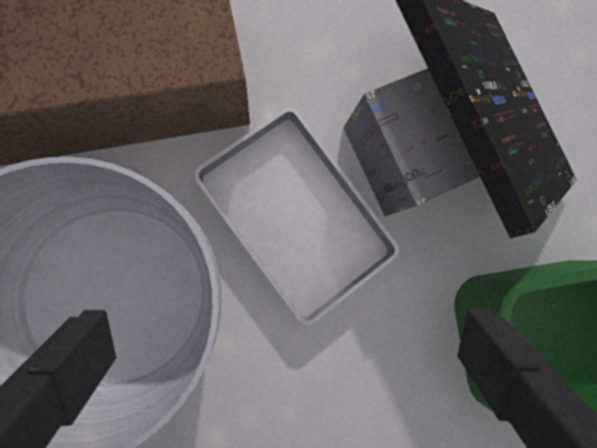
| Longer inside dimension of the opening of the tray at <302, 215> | 3.8 inches |
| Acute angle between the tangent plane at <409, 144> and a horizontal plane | 0° |
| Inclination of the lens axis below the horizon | 82° |
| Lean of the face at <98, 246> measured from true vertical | 90° |
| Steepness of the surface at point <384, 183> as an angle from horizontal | 90° |
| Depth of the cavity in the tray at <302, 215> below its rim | 0.5 inches |
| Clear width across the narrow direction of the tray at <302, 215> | 2.5 inches |
